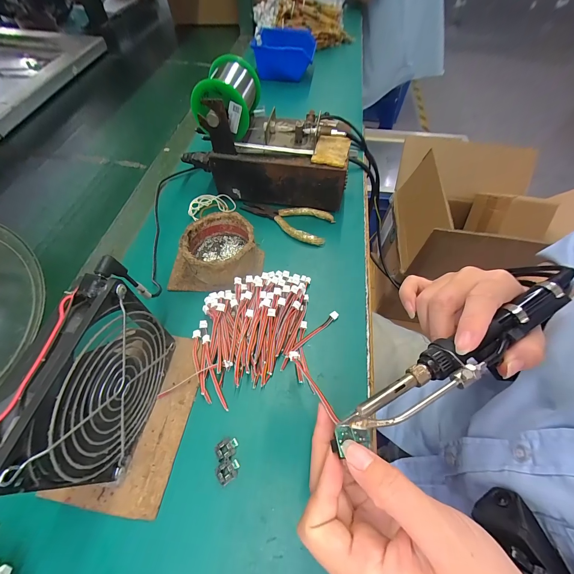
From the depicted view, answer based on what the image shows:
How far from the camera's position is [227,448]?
9.04 inches

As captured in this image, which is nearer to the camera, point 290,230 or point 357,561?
point 357,561

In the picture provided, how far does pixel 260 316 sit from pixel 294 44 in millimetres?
661

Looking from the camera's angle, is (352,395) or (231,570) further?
(352,395)

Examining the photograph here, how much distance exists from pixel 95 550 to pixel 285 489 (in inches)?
5.62

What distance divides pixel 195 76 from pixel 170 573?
902mm

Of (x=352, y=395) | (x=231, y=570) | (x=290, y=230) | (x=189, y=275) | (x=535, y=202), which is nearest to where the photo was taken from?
(x=231, y=570)

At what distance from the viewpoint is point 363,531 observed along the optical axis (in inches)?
5.38

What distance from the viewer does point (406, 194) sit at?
79.0 cm

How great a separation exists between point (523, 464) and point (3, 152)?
825mm

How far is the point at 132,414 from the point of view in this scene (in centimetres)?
21.8

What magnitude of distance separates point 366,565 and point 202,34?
1191 mm

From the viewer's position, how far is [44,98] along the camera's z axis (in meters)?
0.54

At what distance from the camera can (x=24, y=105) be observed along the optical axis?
50.1 centimetres

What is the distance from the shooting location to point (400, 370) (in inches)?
18.25

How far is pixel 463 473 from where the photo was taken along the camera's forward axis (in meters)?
0.24

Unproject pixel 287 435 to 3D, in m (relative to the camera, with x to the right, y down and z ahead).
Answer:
(0.001, 0.133, 0.244)

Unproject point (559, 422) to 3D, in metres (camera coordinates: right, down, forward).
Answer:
(0.191, 0.095, 0.190)

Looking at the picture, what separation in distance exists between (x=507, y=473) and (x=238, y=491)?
0.20m

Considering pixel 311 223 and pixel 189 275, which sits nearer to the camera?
pixel 189 275

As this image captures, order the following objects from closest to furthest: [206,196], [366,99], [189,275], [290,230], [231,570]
[231,570], [189,275], [290,230], [206,196], [366,99]

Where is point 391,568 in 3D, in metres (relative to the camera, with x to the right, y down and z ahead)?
(0.047, 0.126, 0.121)

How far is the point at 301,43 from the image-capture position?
2.012 feet
